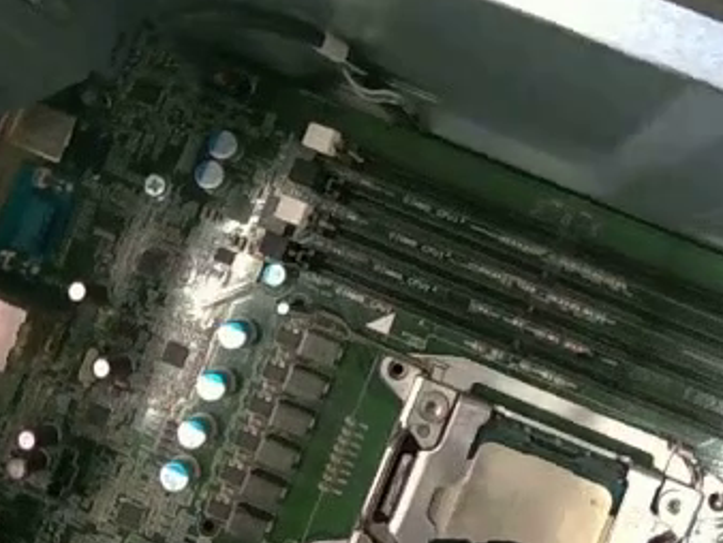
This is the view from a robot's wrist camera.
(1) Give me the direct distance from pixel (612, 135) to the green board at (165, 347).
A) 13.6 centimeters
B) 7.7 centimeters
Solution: A) 13.6 centimeters
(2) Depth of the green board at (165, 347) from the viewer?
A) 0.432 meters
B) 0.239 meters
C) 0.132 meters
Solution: B) 0.239 meters
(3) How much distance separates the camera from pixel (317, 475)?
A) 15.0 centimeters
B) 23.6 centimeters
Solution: B) 23.6 centimeters
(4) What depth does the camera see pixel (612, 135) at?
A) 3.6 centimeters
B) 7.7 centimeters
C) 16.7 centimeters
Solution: C) 16.7 centimeters
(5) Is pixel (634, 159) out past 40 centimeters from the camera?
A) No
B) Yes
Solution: A) No
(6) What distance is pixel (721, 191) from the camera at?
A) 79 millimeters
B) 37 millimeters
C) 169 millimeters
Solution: C) 169 millimeters
